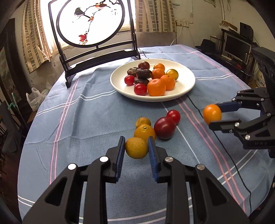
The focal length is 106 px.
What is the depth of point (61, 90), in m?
0.362
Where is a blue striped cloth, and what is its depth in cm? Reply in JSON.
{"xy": [86, 120], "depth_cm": 23.3}
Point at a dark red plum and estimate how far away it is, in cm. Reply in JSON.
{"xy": [164, 127], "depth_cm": 16.6}
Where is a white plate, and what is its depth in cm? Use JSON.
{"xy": [186, 81], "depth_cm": 28.3}
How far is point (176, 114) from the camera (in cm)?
19.2
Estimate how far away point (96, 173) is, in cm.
5.8
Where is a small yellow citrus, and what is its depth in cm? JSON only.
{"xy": [135, 148], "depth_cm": 10.6}
